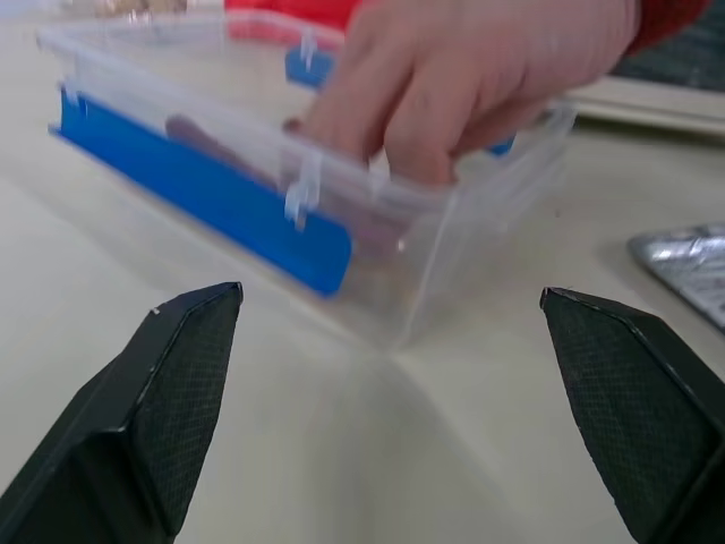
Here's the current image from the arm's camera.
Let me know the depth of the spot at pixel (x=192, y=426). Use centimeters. It's roughly 7.4 centimeters from the lens.
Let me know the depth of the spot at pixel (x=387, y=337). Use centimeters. It's roughly 16.7 centimeters from the lens.
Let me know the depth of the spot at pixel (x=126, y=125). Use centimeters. It's roughly 19.3 centimeters from the lens.
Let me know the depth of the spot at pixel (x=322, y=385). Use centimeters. It's roughly 14.8 centimeters from the lens.
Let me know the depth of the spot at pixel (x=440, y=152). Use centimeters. It's roughly 13.2 centimeters from the lens.
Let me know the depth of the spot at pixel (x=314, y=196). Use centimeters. It's roughly 14.9 centimeters from the lens.
